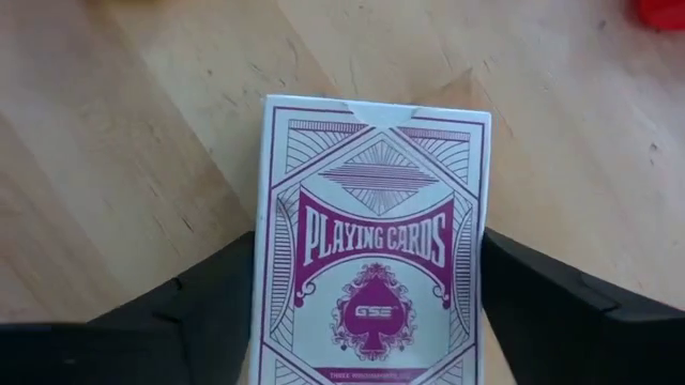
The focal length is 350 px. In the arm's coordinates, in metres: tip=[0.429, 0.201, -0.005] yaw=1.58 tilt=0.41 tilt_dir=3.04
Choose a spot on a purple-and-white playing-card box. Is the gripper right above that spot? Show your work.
Purple-and-white playing-card box: at (375, 169)
Where the gripper would land: (374, 249)
Offset right in the image ≈ -0.003 m
Offset up in the image ≈ 0.023 m
Image right, in the arm's axes = (cos(yaw), sin(yaw)) = (cos(1.58), sin(1.58)) = (-0.009, 1.000)
Image up, in the arm's axes = (-sin(yaw), cos(yaw)) = (-1.000, -0.009)
Move = offset right × image right + offset up × image up = -0.003 × (-0.009, 1.000) + 0.023 × (-1.000, -0.009) = (-0.023, -0.003) m
New position = tip + move = (0.429, 0.201) + (-0.023, -0.003) = (0.406, 0.198) m
Distance to move = √((-0.023)² + (-0.003)²) = 0.023 m
Lined up (within 0.02 m)? 0.023 ≥ 0.02, so no
